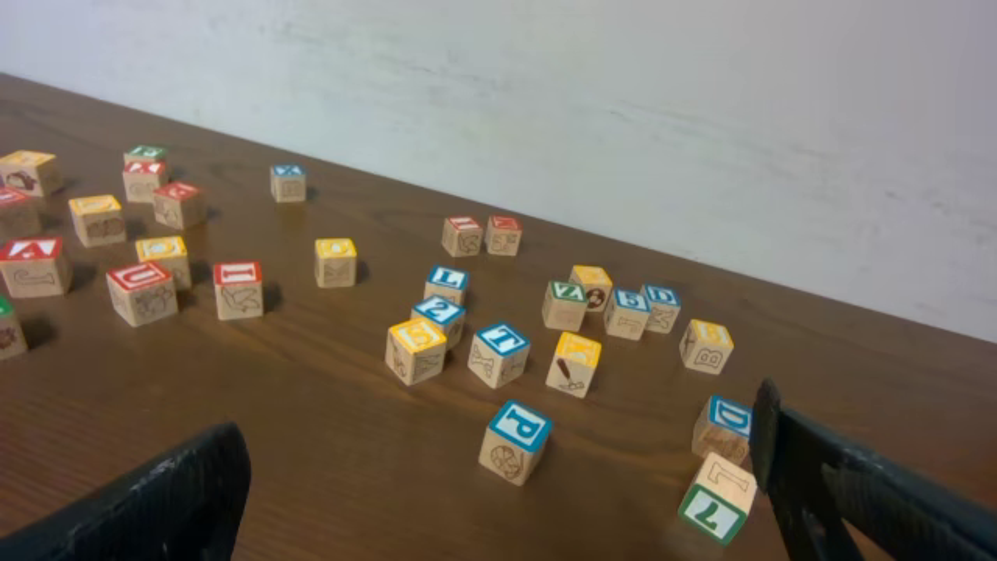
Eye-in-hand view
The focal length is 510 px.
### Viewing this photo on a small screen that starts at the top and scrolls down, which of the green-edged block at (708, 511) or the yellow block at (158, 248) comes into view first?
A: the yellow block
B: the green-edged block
A

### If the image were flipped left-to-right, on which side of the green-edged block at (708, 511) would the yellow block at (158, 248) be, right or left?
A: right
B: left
A

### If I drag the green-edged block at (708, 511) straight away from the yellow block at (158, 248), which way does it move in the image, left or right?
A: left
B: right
B

